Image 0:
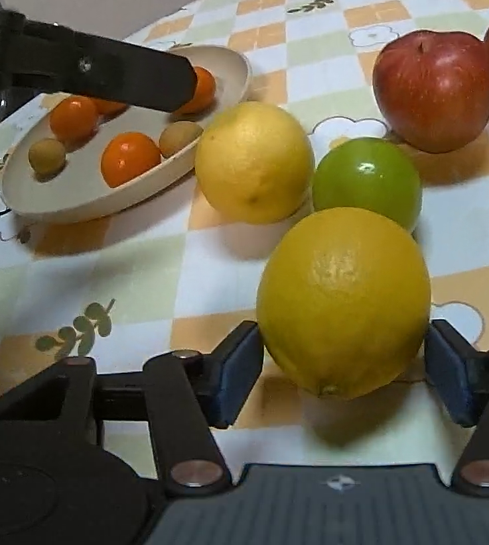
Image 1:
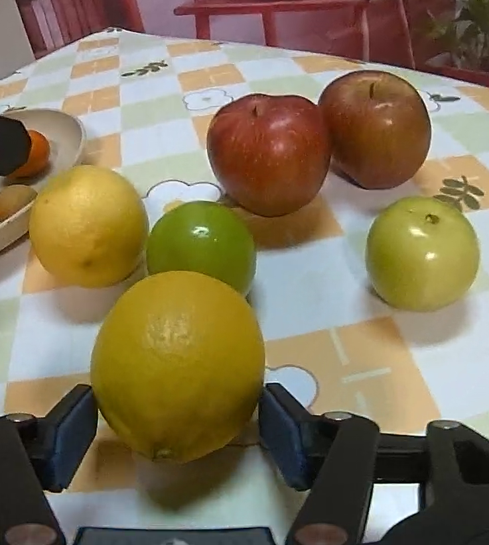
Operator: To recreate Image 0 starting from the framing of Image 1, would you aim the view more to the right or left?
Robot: left
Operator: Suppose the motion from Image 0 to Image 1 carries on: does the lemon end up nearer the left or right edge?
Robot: left
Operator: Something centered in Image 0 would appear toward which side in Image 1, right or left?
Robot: left
